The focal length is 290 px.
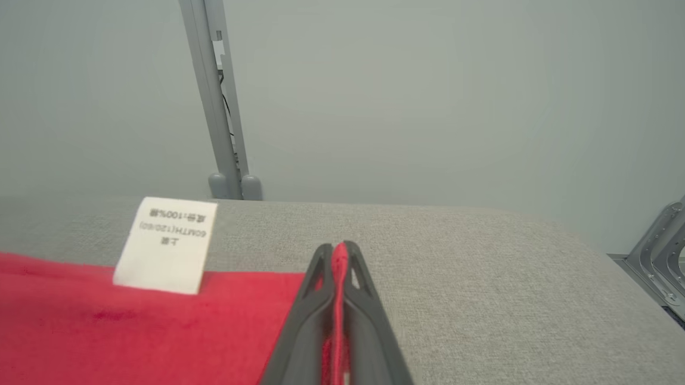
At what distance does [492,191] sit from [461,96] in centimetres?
21.7

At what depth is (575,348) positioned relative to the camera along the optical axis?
0.600 feet

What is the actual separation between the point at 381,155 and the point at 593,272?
1.308ft

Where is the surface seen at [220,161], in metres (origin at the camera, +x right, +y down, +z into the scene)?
(-0.252, -0.063, 0.610)

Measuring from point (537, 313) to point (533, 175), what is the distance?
488 mm

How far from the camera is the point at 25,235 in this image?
0.787 ft

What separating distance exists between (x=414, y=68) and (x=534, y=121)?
9.57 inches

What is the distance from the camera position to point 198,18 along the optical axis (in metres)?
0.488

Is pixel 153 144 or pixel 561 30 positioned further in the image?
pixel 153 144

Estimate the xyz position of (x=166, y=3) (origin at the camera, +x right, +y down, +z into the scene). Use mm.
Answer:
(-276, -297, 473)

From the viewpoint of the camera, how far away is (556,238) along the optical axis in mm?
295

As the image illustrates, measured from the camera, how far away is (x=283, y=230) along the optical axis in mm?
274

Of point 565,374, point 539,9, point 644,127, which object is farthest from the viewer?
point 644,127

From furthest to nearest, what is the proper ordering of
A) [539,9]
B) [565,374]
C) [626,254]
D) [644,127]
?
[626,254] → [644,127] → [539,9] → [565,374]

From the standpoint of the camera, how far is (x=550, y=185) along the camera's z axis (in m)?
0.619

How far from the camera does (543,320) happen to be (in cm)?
20.0

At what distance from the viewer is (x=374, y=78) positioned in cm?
52.8

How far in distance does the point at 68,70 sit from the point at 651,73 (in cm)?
101.0

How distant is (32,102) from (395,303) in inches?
29.88

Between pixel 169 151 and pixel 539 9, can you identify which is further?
pixel 169 151

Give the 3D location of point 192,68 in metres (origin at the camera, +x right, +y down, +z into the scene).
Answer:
(-0.260, -0.215, 0.521)

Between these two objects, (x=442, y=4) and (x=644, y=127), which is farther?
(x=644, y=127)

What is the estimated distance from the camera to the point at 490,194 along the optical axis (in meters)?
0.634
